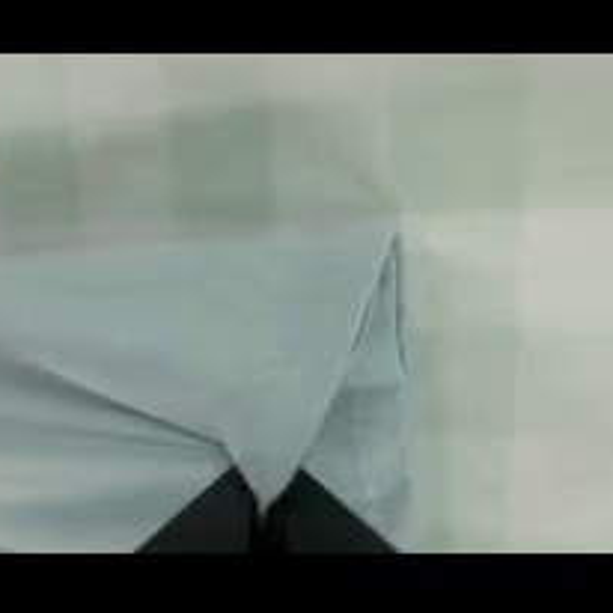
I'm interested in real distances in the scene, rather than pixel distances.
Q: Based on this photo, what's the distance between pixel (x=581, y=310) and pixel (x=373, y=480)?
A: ~0.095 m
Q: Work out how far pixel (x=379, y=135) is from the camera's viewpoint.
A: ~0.229 m
Q: Can you measure pixel (x=388, y=75) to pixel (x=293, y=188)?
A: ~0.048 m
Q: Give me the depth of pixel (x=388, y=75).
A: ~0.223 m
Q: What's the camera depth reading for pixel (x=581, y=310)?
A: ~0.226 m
Q: How far from the camera would you say pixel (x=560, y=447) is?
A: ~0.240 m
Q: Find the depth of pixel (x=293, y=188).
A: ~0.242 m
Q: How far into the scene is pixel (x=129, y=75), counting from the camera?
A: ~0.248 m
